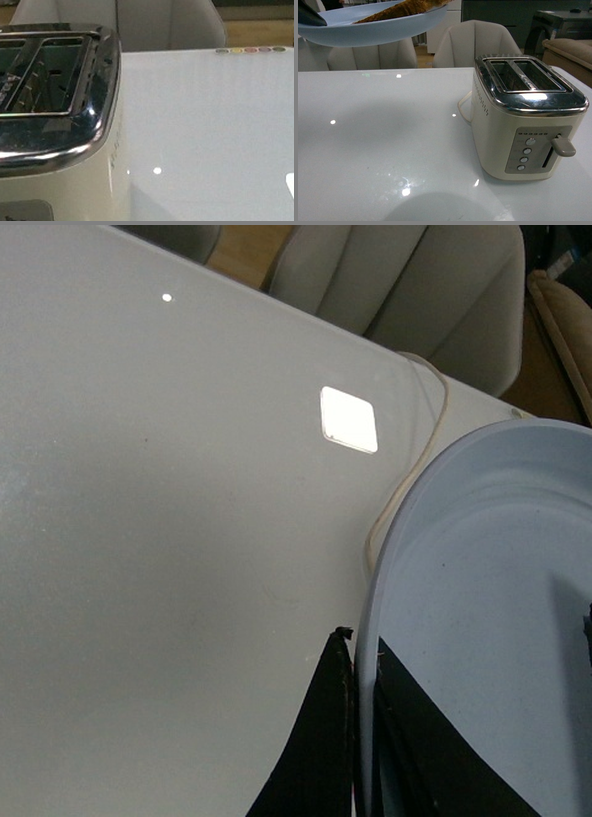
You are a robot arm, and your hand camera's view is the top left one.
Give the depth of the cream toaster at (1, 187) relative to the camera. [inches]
Roughly 10.1 in.
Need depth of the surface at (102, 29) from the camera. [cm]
44.4 cm or so.
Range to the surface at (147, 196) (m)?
Approximately 0.516 m.
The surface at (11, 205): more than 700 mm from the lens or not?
Nope.
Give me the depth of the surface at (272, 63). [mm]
Its depth is about 833 mm.
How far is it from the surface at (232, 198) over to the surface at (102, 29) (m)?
The distance is about 0.236 m.
